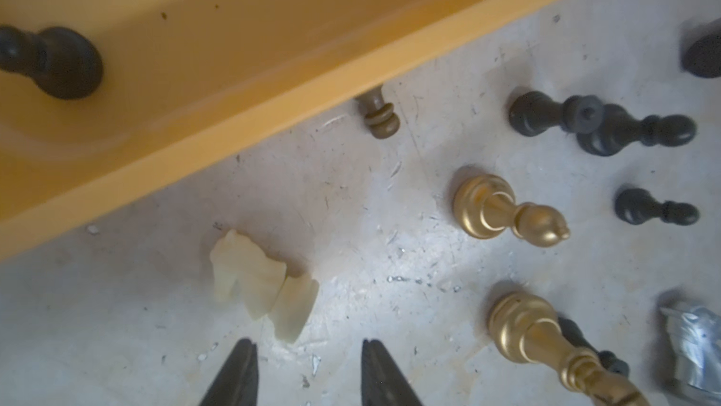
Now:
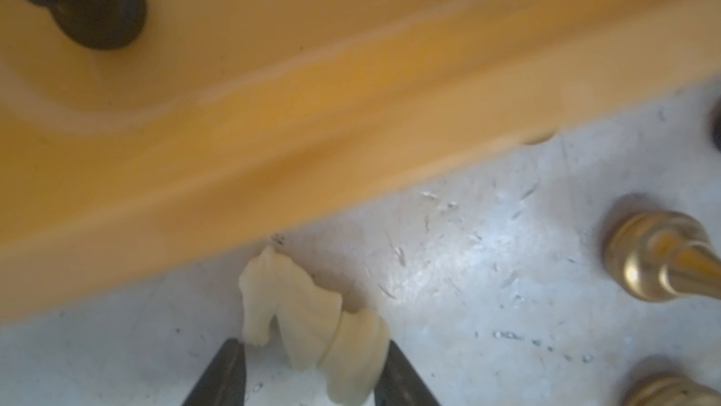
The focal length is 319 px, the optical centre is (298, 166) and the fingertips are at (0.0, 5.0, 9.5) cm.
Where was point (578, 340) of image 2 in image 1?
[448, 276]
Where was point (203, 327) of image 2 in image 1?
[167, 302]
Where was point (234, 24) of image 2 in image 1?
[169, 73]
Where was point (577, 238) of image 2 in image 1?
[433, 201]
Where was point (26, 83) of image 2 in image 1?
[13, 129]
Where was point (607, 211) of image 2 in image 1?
[450, 179]
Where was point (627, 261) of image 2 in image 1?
[463, 211]
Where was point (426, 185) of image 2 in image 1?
[322, 174]
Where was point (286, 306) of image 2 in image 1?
[244, 275]
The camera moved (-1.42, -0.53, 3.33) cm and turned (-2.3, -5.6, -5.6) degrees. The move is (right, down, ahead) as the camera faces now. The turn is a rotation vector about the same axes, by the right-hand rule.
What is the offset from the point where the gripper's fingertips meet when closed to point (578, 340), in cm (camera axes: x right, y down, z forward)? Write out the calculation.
Same point in image 1: (448, 276)
Lens distortion: small
With the camera's turn undone = (448, 276) rotated by (2.3, 5.6, 5.6) degrees = (474, 283)
Shift in x = 474 - 578 = -104 px
Pixels from centre = 474 - 298 = 176 px
Depth = (focal length * move right - pixels from centre * move ahead) / shift = (319 * (-1.42) - 176 * 3.33) / (-104) = (-452.98 - 586.08) / (-104) = -1039.06 / (-104) = 10.0 cm
Right of the camera ≈ 8.8 cm
Down from the camera ≈ 5.1 cm
Offset = (right, down, depth) - fingertips = (8.8, 5.1, 10.0) - (0.0, 5.0, 9.5) = (8.8, 0.1, 0.5) cm
Between the fingers? no
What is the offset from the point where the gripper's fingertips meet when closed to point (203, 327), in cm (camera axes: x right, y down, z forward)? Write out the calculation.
Same point in image 1: (167, 302)
Lens distortion: small
With the camera's turn undone = (167, 302) rotated by (2.3, 5.6, 5.6) degrees = (193, 271)
Shift in y = 271 - 327 = -56 px
Pixels from centre = 271 - 166 = 105 px
Depth = (focal length * move down - pixels from centre * move ahead) / shift = (319 * (-0.53) - 105 * 3.33) / (-56) = (-169.07 - 349.65) / (-56) = -518.72 / (-56) = 9.3 cm
Right of the camera ≈ -2.8 cm
Down from the camera ≈ 4.4 cm
Offset = (right, down, depth) - fingertips = (-2.8, 4.4, 9.3) - (0.0, 5.0, 9.5) = (-2.8, -0.6, -0.2) cm
Between the fingers? maybe
